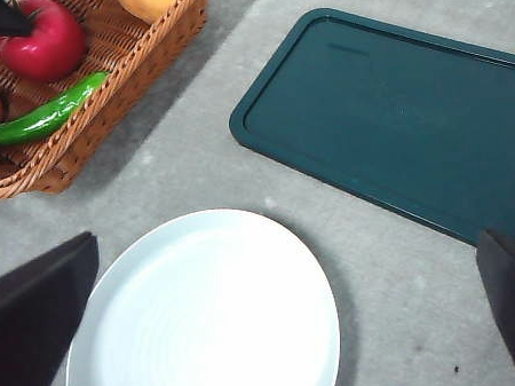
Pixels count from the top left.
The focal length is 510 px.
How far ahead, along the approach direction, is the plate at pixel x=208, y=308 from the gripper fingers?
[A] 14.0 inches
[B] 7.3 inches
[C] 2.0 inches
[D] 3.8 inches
[B] 7.3 inches
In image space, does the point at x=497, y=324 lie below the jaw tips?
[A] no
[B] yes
[B] yes
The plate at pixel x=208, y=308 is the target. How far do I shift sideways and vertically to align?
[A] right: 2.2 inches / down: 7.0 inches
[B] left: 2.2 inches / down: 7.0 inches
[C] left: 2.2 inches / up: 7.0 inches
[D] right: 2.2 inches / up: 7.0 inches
[B] left: 2.2 inches / down: 7.0 inches
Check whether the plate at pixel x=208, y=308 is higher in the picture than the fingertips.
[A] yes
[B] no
[B] no
